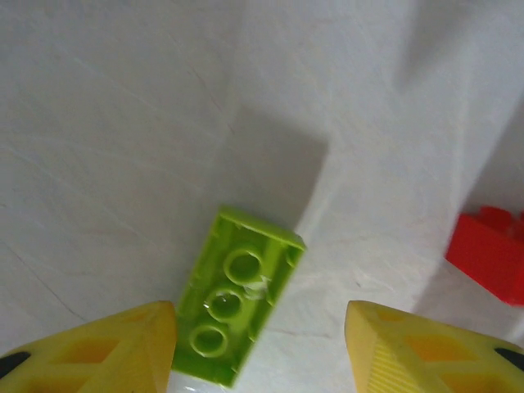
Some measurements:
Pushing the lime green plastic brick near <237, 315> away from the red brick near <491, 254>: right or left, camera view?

Left

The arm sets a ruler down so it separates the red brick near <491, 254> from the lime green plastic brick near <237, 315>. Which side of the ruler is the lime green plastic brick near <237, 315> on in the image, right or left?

Left

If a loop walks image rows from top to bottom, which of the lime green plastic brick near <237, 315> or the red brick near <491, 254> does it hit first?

The red brick

